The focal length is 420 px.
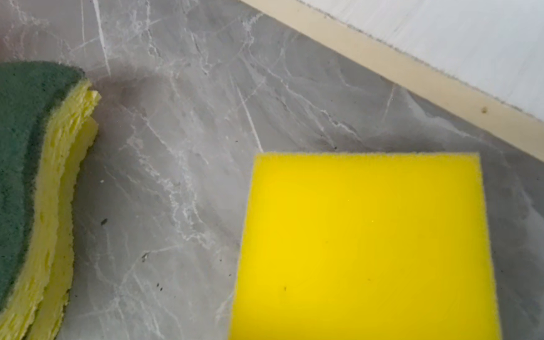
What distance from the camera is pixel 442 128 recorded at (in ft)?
0.627

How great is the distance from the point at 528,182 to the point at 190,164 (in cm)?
15.4

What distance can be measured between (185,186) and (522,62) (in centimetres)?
14.8

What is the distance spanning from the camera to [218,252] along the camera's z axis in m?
0.187

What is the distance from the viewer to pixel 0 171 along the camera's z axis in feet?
0.532

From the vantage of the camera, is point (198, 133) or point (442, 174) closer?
point (442, 174)

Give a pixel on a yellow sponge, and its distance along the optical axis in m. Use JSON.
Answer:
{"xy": [367, 318], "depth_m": 0.110}

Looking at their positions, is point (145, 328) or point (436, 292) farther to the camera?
point (145, 328)

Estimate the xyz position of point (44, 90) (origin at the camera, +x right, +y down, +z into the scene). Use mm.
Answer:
(-92, -31, 179)

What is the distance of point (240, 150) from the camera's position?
0.208m

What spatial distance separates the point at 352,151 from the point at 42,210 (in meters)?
0.130

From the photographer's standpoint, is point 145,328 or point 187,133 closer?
point 145,328

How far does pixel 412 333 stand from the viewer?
0.106 m

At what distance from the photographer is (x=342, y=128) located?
20.2 centimetres

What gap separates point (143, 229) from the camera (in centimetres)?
20.0

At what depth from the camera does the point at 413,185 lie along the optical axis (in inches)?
4.82

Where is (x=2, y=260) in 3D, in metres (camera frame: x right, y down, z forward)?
(-0.090, 0.028, 0.149)

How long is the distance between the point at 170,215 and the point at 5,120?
0.073 m
